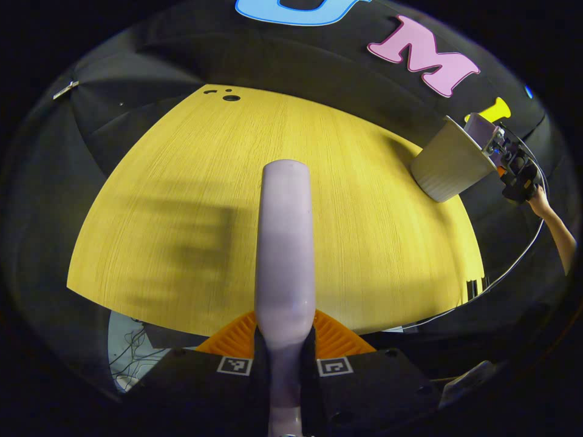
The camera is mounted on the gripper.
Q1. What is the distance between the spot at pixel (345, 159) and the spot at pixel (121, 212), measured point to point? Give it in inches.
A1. 18.6 in

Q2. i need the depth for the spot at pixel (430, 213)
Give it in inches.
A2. 17.9 in

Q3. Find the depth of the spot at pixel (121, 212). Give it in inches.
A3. 8.5 in

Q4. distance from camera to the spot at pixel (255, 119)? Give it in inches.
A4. 16.4 in

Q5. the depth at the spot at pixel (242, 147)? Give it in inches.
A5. 13.9 in

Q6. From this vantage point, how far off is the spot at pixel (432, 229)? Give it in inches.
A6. 16.7 in

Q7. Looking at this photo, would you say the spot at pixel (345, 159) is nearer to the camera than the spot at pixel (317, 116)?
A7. Yes

